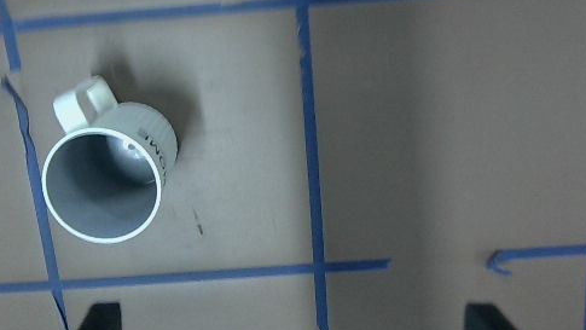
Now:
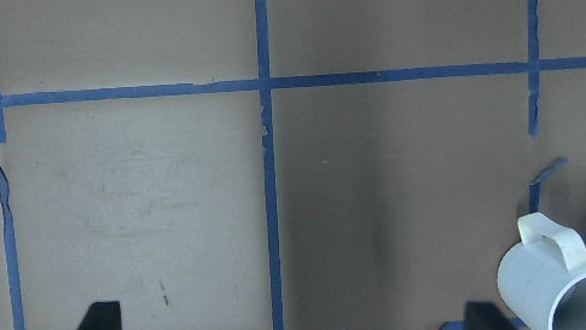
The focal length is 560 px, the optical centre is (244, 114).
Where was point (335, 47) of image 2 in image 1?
out of view
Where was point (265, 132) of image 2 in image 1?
[302, 52]
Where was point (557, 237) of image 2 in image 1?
out of view
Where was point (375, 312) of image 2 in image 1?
[420, 240]
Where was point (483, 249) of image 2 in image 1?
[540, 174]
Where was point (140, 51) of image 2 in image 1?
out of view
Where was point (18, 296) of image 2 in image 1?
[47, 229]
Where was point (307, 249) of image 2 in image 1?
[348, 177]
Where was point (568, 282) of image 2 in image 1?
out of view
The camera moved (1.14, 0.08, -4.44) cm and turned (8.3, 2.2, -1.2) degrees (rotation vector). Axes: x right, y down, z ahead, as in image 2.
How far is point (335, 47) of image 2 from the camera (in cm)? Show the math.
Match in image 1: out of view, so can't triangulate
Estimated depth ≈ 49.8 cm
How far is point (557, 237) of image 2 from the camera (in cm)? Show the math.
Match in image 1: out of view, so can't triangulate
Estimated depth ≈ 43.9 cm
